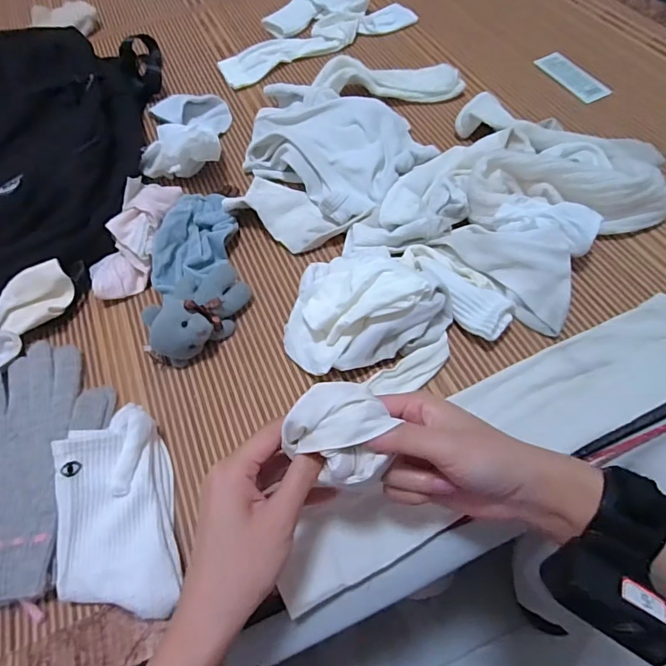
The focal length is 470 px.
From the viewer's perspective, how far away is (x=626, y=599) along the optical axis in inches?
10.36

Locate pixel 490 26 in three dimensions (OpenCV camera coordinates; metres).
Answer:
(0.232, -0.455, 0.672)

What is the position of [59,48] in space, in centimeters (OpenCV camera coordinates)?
(-39.7, -41.3, 62.8)

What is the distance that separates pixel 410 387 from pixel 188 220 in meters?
0.302

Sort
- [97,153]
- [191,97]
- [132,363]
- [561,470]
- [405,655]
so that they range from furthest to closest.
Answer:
[405,655], [191,97], [97,153], [132,363], [561,470]

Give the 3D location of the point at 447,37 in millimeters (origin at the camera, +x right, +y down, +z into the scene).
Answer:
(170, -443, 676)

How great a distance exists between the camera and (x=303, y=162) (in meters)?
0.526

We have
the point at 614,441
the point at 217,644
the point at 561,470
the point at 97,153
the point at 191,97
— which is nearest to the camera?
the point at 217,644

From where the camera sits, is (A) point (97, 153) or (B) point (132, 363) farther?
(A) point (97, 153)

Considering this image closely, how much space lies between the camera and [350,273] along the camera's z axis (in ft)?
1.370

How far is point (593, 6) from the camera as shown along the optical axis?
700mm

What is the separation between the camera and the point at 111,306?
1.611 ft

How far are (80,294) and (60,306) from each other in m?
0.031

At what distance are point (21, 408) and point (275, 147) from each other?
38.6cm

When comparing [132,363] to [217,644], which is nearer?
[217,644]

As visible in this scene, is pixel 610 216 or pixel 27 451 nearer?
pixel 27 451

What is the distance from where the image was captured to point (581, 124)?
0.588 metres

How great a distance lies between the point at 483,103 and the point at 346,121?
0.172 meters

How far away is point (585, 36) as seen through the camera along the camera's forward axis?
66.2cm

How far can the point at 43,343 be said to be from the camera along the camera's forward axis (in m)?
0.457

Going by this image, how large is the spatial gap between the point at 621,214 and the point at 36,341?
60.0 cm

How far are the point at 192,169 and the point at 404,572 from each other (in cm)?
48.5

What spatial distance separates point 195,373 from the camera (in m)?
0.449
